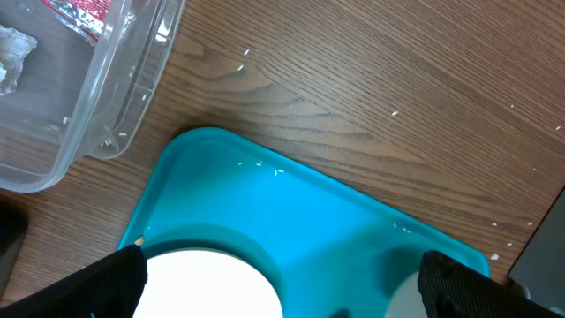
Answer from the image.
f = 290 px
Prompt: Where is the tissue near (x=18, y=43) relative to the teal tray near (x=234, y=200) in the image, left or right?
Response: left

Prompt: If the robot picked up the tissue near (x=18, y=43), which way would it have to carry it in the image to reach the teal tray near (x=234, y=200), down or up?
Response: down

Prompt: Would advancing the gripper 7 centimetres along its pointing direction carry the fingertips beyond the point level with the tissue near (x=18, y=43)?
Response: No

